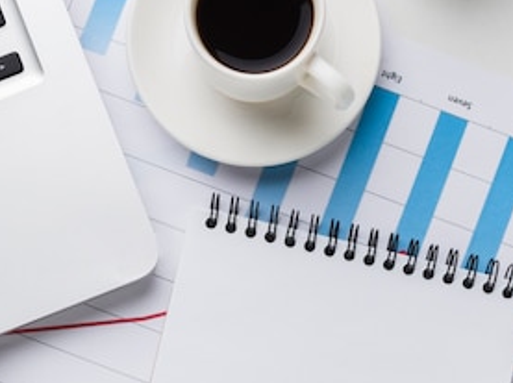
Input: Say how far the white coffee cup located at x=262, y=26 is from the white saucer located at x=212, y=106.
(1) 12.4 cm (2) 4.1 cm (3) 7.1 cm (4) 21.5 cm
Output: (2) 4.1 cm
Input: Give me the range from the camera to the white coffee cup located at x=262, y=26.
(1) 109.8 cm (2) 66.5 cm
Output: (2) 66.5 cm
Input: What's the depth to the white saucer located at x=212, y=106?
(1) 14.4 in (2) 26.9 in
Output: (2) 26.9 in
